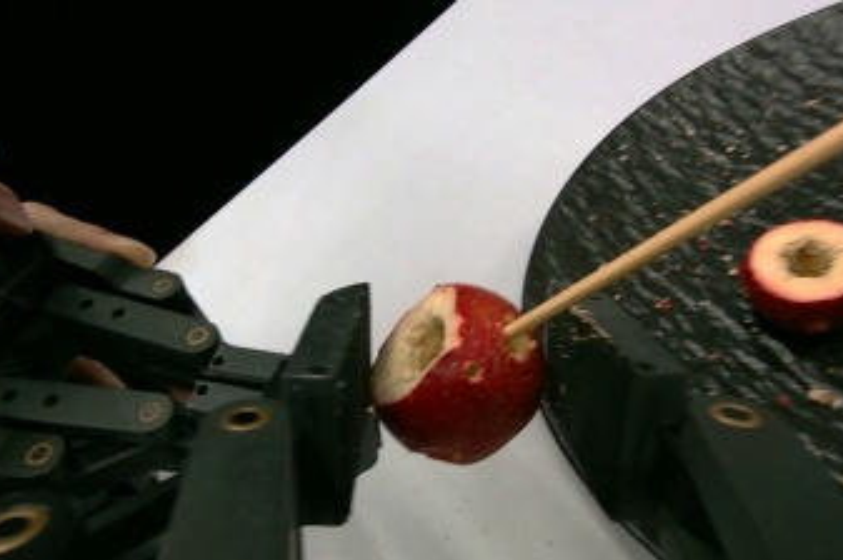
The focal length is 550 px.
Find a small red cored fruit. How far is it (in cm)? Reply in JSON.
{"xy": [456, 381], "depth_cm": 8.5}
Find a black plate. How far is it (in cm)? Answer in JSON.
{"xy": [751, 106], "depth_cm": 18.9}
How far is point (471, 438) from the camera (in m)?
0.089
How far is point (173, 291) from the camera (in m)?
0.142
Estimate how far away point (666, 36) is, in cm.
27.4
